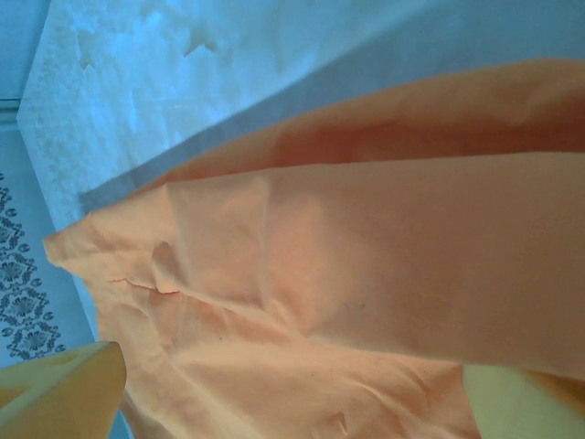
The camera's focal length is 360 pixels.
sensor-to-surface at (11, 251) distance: 56.7 centimetres
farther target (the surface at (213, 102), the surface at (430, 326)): the surface at (213, 102)
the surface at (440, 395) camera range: 11.4 centimetres
